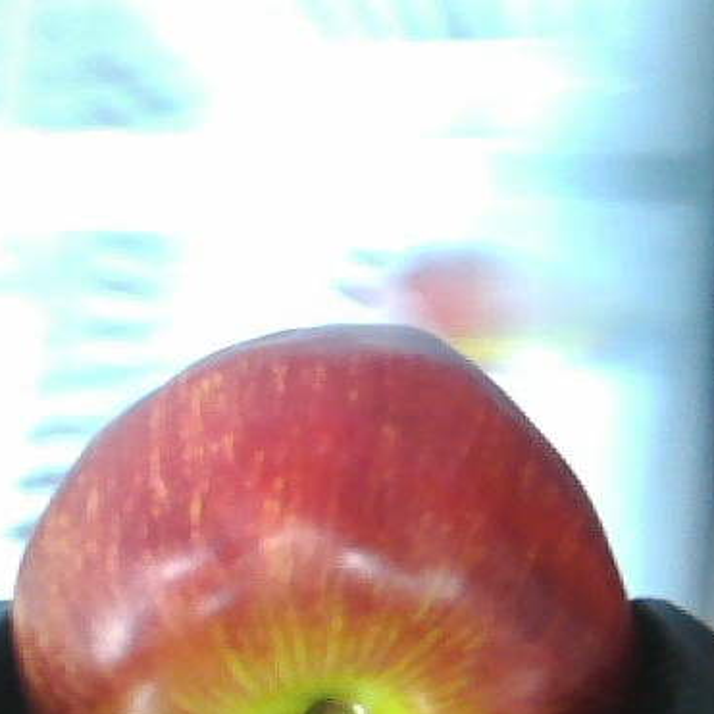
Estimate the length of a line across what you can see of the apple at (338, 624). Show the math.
True size ~ 6.9 cm
Edge pixels: (14, 624), (632, 624)
Size in pixels = 632 - 14 = 618 px
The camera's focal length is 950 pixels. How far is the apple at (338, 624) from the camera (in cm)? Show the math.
Distance from the camera = focal length * true size / size in pixels = 950 * 6.9 / 618 = 10.6 cm
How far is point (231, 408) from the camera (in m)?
0.113
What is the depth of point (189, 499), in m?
0.106
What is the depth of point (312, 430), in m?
0.109
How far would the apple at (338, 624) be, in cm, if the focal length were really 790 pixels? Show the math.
Distance from the camera = focal length * true size / size in pixels = 790 * 6.9 / 618 = 8.8 cm
